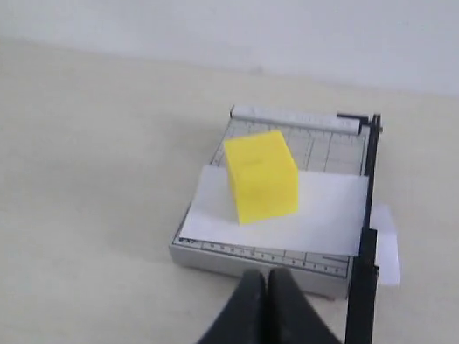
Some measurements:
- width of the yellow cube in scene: 6.5 centimeters
